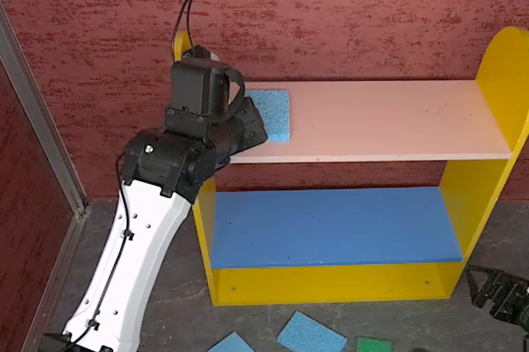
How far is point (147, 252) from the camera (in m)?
0.50
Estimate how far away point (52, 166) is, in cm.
115.6
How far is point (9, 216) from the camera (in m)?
0.98
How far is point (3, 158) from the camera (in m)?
0.96
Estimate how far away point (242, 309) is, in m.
1.04
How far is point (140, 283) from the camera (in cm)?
50.6
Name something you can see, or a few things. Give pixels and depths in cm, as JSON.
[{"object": "yellow wooden shelf unit", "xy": [346, 185], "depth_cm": 123.6}]
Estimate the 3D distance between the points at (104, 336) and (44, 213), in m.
0.76
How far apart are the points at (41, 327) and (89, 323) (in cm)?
67.0
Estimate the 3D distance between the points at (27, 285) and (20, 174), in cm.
23.9
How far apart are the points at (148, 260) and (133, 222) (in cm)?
4.2
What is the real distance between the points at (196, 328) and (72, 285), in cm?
31.7
